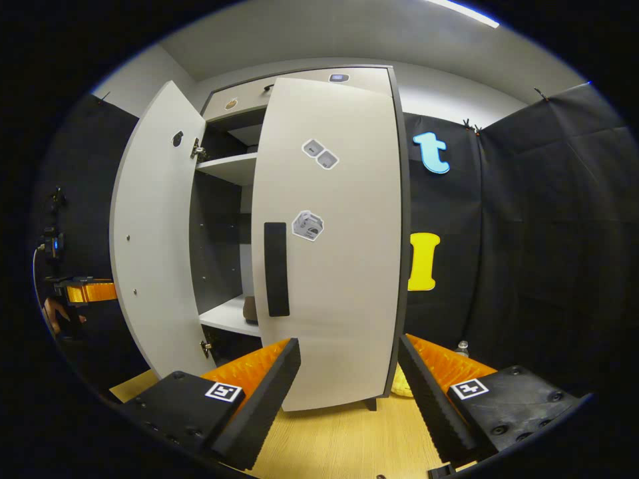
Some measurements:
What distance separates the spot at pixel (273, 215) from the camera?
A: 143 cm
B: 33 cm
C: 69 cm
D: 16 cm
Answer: B: 33 cm
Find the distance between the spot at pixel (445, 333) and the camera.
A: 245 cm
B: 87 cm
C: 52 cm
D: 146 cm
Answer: B: 87 cm
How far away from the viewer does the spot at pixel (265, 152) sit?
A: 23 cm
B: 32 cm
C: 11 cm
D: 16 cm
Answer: B: 32 cm
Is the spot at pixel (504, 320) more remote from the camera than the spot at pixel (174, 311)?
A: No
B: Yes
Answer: B: Yes
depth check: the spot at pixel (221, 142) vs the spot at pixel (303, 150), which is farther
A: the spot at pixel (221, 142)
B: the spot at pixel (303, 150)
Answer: A: the spot at pixel (221, 142)
